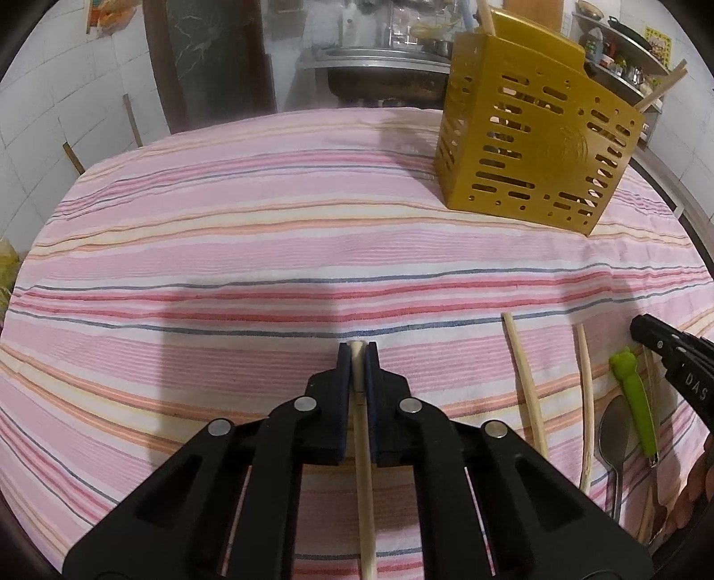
the chopstick located at [363, 446] camera range (millimetres)	99
the surface at [346, 272] observed depth (millimetres)	152
straight-line distance the chopstick located at [363, 446] to the surface at [477, 360] (millimetres)	68
viewer distance to the surface at [187, 125] (millimetres)	1178
range to the surface at [269, 419] (millimetres)	65
distance from camera to the surface at [167, 336] (millimetres)	124
the surface at [167, 336] distance from the surface at [187, 125] (millimetres)	1668
